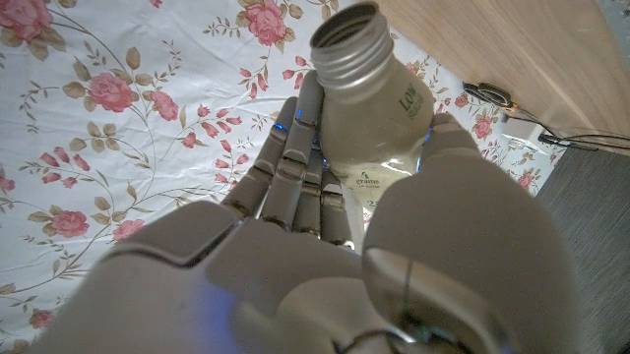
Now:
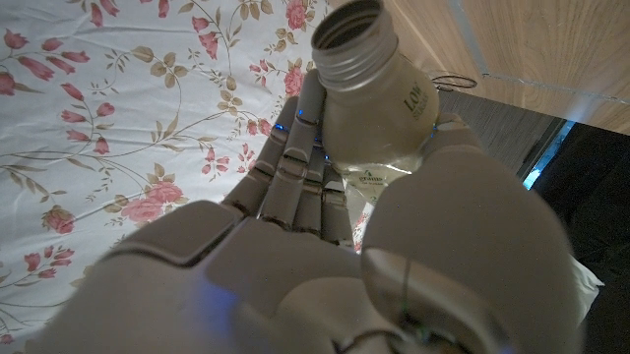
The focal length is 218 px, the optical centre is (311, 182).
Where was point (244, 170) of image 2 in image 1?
hidden
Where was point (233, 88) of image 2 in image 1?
hidden
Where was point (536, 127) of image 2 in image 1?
out of view
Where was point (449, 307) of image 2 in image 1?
on the gripper
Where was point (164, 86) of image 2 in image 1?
hidden
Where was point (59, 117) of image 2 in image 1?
[213, 164]
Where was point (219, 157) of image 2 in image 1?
hidden
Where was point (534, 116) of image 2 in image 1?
out of view
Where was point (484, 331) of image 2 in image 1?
on the gripper
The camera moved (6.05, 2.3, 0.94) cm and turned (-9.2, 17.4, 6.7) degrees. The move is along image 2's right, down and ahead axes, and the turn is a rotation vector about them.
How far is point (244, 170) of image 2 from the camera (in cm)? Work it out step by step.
Same point in image 1: hidden, so can't triangulate
Depth by eye ≈ 51.6 cm
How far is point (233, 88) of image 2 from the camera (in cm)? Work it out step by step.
Same point in image 1: hidden, so can't triangulate
Depth by eye ≈ 42.2 cm
